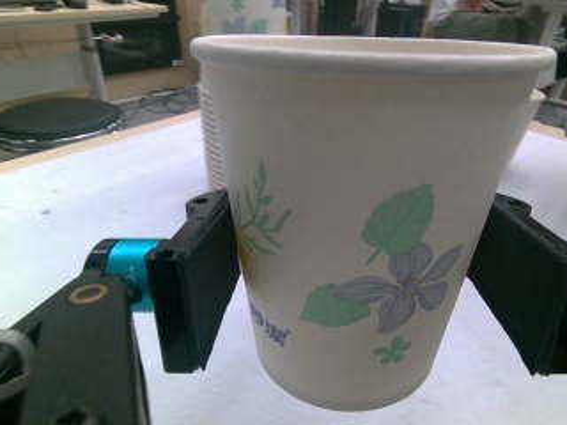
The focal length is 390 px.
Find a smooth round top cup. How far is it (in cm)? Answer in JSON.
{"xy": [275, 55], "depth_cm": 5.4}
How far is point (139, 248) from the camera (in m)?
0.081
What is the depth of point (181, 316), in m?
0.073
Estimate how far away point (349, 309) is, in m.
0.078
